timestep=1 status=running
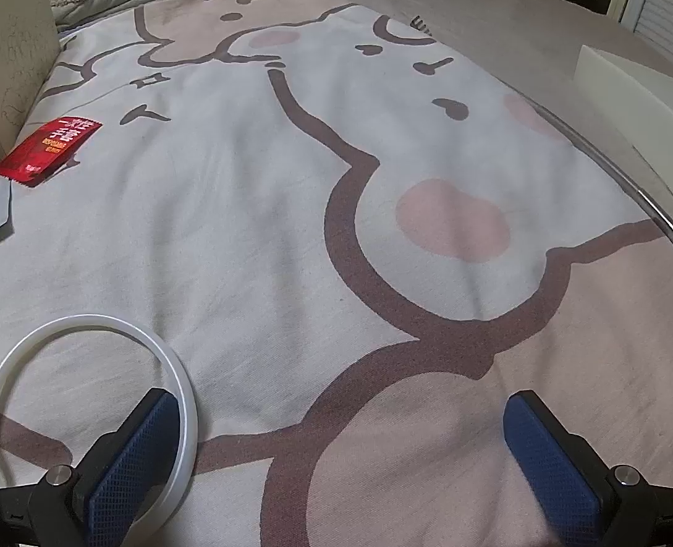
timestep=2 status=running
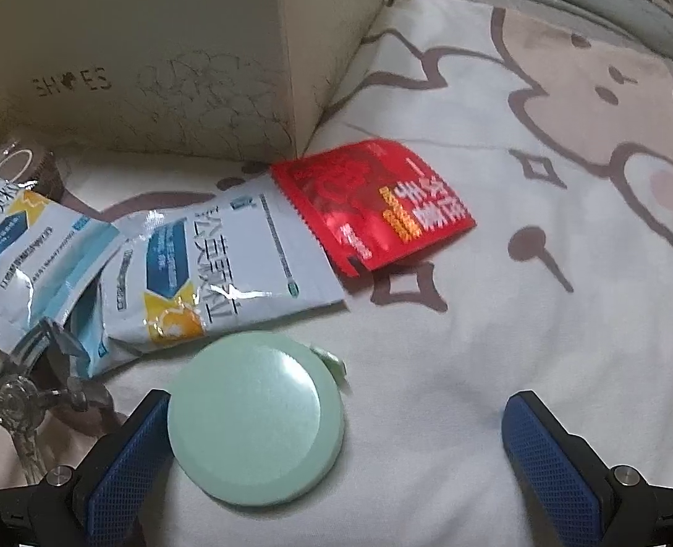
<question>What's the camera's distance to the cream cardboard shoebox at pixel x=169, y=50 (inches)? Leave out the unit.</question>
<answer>4.8</answer>
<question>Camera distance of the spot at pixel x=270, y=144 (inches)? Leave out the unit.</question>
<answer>6.3</answer>
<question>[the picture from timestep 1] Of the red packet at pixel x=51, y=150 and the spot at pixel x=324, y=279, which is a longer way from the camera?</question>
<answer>red packet at pixel x=51, y=150</answer>
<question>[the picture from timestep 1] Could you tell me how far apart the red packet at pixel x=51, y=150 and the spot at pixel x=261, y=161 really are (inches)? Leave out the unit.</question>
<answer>5.6</answer>
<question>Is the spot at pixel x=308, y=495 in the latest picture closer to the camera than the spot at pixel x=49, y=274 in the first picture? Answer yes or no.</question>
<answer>Yes</answer>
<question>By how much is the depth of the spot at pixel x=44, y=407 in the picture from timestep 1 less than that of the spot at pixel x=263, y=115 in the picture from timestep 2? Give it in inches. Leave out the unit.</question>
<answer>2.2</answer>
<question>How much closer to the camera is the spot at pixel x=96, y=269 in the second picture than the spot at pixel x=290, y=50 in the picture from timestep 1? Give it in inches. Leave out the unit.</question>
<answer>5.2</answer>
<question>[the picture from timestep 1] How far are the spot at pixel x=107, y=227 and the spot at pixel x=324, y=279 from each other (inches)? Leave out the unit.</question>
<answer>3.7</answer>
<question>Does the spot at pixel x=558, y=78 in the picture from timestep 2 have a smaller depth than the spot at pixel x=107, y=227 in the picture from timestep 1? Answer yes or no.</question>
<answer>No</answer>
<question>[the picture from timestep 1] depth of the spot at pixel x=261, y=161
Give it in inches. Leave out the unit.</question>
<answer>6.4</answer>
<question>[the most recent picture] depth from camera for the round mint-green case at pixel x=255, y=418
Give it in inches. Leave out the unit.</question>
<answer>3.7</answer>
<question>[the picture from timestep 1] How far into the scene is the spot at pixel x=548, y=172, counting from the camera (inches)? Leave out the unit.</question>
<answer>6.4</answer>
